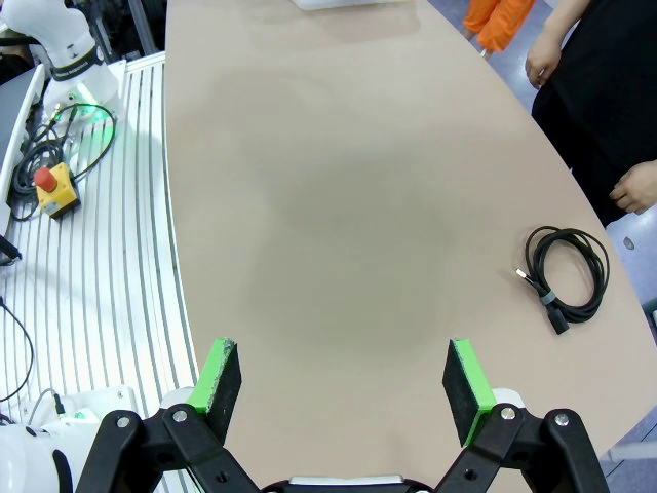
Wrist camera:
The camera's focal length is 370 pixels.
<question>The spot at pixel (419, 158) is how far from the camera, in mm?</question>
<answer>493 millimetres</answer>
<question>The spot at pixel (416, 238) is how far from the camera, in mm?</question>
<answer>440 millimetres</answer>
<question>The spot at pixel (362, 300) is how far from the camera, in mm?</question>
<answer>405 millimetres</answer>
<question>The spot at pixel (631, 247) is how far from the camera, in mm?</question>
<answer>1505 millimetres</answer>
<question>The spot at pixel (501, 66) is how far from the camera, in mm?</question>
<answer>2040 millimetres</answer>
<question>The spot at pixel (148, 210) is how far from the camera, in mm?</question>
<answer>613 millimetres</answer>
